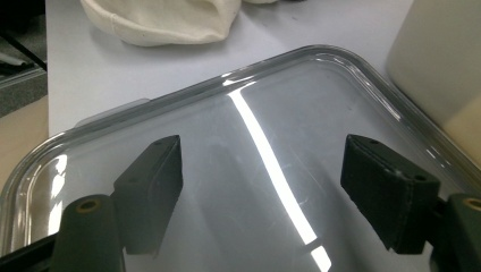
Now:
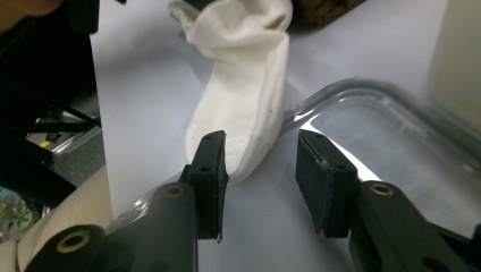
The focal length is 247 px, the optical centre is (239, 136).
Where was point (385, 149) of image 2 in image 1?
[345, 108]
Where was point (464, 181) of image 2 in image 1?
[403, 143]
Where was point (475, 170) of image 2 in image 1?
[413, 135]
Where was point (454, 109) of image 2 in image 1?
[406, 84]
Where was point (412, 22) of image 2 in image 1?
[383, 11]
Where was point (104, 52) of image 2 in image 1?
out of view
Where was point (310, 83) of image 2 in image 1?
[286, 42]
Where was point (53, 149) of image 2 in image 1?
out of view
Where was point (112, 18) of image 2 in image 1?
out of view
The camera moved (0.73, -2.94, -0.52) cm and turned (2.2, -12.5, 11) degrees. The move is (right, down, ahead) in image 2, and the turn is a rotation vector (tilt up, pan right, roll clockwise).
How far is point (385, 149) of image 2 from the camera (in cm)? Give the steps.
In image 1: (345, 108)
Lens distortion: small
Without the rotation = (345, 108) rotated by (-2.2, 12.5, -11) degrees = (408, 87)
Shift in y = 87 - 149 = -62 px
Pixels from centre = 87 - 136 = -49 px
Depth = (focal length · move down - pixels from centre · move ahead) / shift = (247 · (-2.94) - (-49) · (-0.52)) / (-62) = (-726.18 - 25.48) / (-62) = -751.66 / (-62) = 12.1 cm
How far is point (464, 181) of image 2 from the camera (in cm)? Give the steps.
In image 1: (403, 143)
Lens distortion: small
Without the rotation = (403, 143) rotated by (-2.2, 12.5, -11) degrees = (494, 111)
Shift in y = 111 - 181 = -70 px
Pixels from centre = 111 - 136 = -25 px
Depth = (focal length · move down - pixels from centre · move ahead) / shift = (247 · (-2.94) - (-25) · (-0.52)) / (-70) = (-726.18 - 13) / (-70) = -739.18 / (-70) = 10.6 cm
